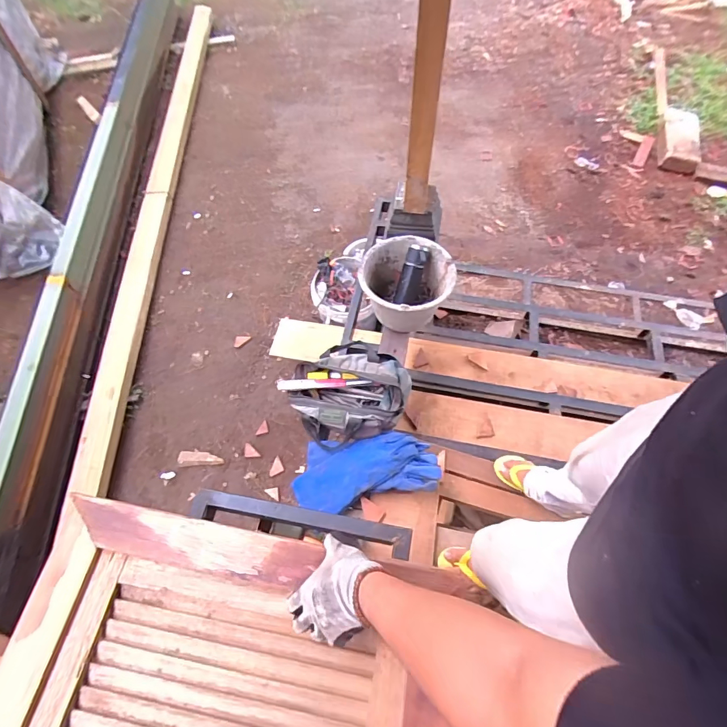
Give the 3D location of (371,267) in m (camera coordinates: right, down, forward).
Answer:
(0.024, -0.296, 1.282)

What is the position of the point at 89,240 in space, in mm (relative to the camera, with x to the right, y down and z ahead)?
(-1322, -596, 1998)

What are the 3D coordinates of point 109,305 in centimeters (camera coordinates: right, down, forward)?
(-128.2, -29.1, 209.0)

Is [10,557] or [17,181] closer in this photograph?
[10,557]

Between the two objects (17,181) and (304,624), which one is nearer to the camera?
(304,624)

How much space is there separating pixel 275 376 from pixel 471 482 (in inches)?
44.01

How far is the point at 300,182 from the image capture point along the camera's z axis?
249.2 cm

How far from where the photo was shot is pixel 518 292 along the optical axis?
214.6cm

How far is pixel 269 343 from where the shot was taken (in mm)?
2059

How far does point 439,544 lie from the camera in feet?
3.534

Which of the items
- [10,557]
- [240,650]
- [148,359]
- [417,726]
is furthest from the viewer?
[148,359]

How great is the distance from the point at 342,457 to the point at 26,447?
4.658 feet

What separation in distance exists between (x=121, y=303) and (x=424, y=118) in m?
1.846

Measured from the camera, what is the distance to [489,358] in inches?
67.32

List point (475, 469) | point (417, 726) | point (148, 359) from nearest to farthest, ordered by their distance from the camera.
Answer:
point (417, 726), point (475, 469), point (148, 359)

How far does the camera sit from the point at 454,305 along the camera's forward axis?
2.078 metres

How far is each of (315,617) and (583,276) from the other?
2280mm

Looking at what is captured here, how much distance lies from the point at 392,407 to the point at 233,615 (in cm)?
67.0

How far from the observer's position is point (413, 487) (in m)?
1.068

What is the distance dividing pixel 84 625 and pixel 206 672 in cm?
18.5

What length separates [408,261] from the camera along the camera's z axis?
48.55 inches

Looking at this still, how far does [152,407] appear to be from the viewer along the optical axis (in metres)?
1.918

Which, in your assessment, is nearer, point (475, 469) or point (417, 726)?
point (417, 726)
